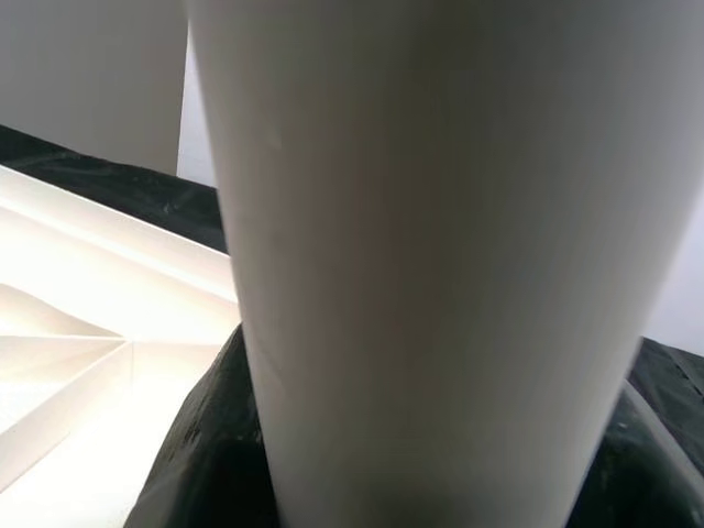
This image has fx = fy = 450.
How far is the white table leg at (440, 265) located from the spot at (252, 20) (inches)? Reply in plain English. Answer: approx 1.2 in
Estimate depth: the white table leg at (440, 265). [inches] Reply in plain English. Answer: 1.8 in from the camera.
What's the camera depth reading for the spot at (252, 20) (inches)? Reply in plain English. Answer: About 1.6 in.
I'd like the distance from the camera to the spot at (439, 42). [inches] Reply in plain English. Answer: Its depth is about 1.5 in.
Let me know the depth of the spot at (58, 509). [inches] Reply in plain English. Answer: I'd say 7.3 in.
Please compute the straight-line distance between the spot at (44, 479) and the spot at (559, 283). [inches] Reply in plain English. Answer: My estimate is 9.2 in.
